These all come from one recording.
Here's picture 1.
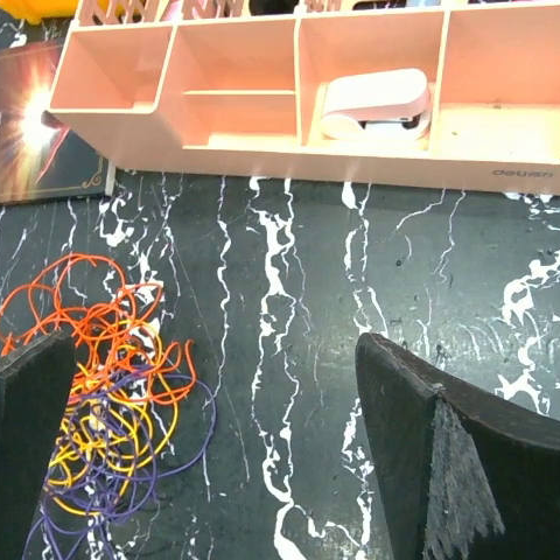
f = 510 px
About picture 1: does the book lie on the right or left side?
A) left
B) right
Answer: A
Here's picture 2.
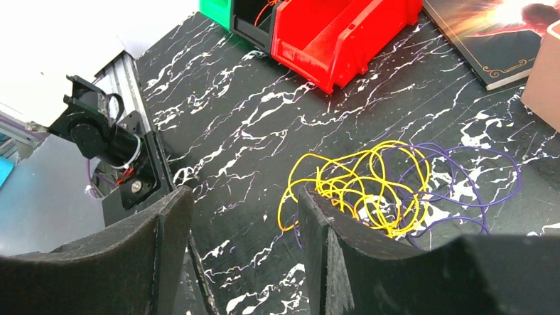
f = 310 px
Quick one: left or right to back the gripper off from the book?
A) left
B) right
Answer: A
